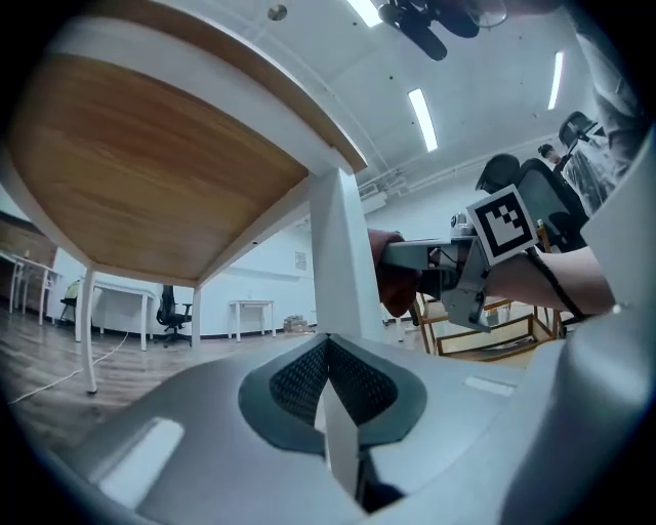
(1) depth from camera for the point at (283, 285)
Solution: 387 cm
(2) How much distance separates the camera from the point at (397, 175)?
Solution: 294 cm
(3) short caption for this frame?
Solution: Gripper view beneath a wooden table
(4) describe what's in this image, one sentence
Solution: A fisheye view from a gripper shows the underside of a wood-and-white table, a hand beside a table leg with a black-and-white square marker near the wrist, and a bright room with more tables and chairs behind.
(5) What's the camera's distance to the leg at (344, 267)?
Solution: 14 cm
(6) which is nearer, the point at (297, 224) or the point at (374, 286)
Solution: The point at (374, 286)
